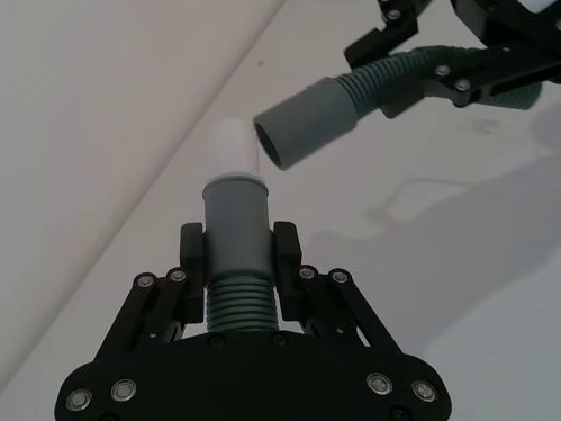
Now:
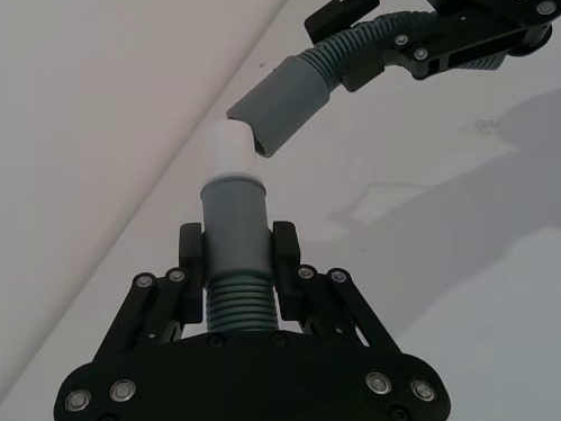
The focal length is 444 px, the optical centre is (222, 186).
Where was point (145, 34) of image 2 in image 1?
[145, 29]
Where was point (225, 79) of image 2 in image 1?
[225, 76]
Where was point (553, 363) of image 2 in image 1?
[560, 363]
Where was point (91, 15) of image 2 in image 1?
[91, 8]
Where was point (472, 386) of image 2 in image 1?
[478, 386]
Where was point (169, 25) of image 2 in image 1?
[169, 20]
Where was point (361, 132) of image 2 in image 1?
[363, 129]
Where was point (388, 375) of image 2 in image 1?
on the gripper
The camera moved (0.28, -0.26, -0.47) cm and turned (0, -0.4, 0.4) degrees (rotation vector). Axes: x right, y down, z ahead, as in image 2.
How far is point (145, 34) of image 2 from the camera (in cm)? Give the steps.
Match in image 1: (145, 29)
Lens distortion: small
With the camera's turn undone = (145, 29) rotated by (0, 0.4, -0.4) degrees = (147, 30)
Parallax in y = 30 - 34 = -4 px, too small to triangulate
Estimated depth: about 44.2 cm
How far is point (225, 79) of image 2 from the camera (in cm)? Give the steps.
Match in image 1: (225, 76)
Lens distortion: small
With the camera's turn undone = (225, 76) rotated by (0, 0.4, -0.4) degrees = (227, 76)
Parallax in y = 76 - 79 = -3 px, too small to triangulate
Estimated depth: about 53.5 cm
